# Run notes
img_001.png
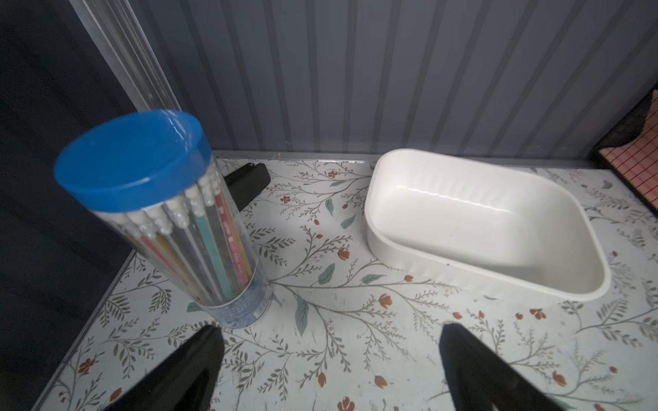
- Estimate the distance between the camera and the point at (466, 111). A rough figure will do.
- 0.40 m
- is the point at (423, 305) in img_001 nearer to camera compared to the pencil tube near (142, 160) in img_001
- no
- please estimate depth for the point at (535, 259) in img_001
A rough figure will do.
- 0.30 m
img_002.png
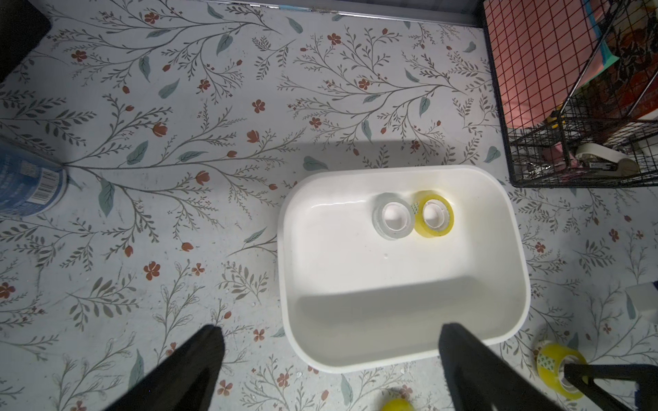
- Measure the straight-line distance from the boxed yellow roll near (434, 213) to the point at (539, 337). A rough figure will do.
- 0.20 m
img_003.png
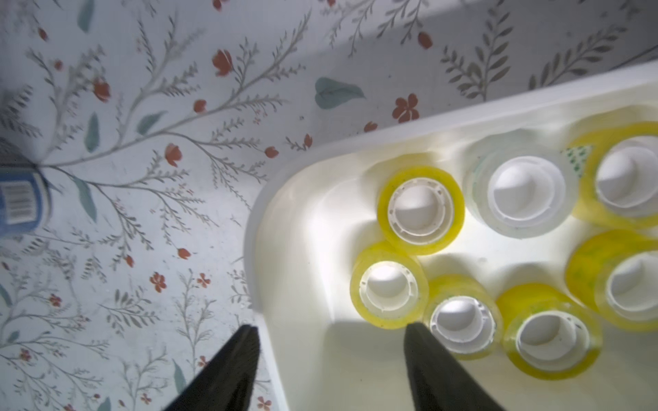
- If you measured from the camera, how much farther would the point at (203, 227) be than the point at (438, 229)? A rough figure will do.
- 0.05 m
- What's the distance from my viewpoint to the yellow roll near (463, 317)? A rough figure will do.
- 0.16 m
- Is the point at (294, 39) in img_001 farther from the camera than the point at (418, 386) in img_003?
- yes
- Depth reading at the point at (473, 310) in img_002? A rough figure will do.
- 0.26 m
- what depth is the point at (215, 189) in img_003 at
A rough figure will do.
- 0.18 m
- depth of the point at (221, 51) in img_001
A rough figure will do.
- 0.35 m
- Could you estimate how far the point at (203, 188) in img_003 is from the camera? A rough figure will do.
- 0.18 m
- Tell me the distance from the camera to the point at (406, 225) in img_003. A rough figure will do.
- 0.15 m
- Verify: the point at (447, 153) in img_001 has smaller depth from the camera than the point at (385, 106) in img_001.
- no
